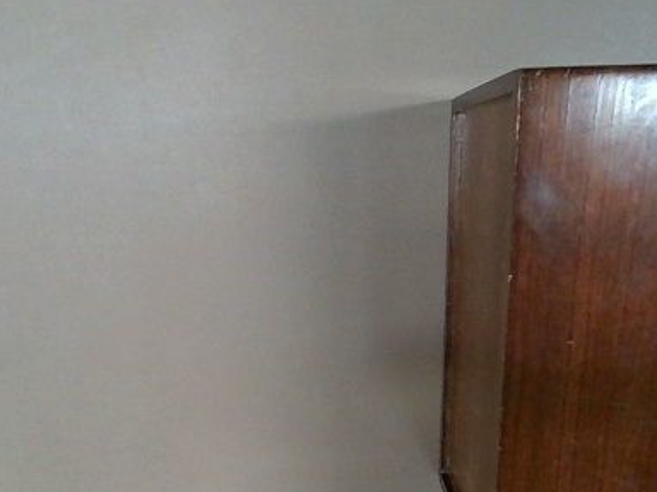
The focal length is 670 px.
> In the actual world, the spot at pixel (x=100, y=222) is how far from the spot at pixel (x=315, y=267)? Round it. Tell me briefly.
Just about 20 cm.
> How far off is the spot at pixel (x=278, y=250) from whoever took this picture? Round it. Tell me briefly.
60 cm.
> What's the depth of the spot at pixel (x=81, y=197) in this frame? Round it. Tell me briefly.
Estimated at 60 cm.
> Estimate how far the spot at pixel (x=278, y=250) lies from the spot at pixel (x=319, y=55) in the physical scene. Round it. Tell me briefly.
roughly 17 cm
> In this picture, how far from the camera is the spot at pixel (x=279, y=400)? Round it. Answer in a sentence.
It's about 62 cm away.
> At what distance from the camera does the spot at pixel (x=100, y=222) appear? Round it. Answer in a sentence.
That's 60 cm.
> How far back from the lens is the spot at pixel (x=401, y=40)? Round it. Answer in a sentence.
The camera is 58 cm from the spot at pixel (x=401, y=40).
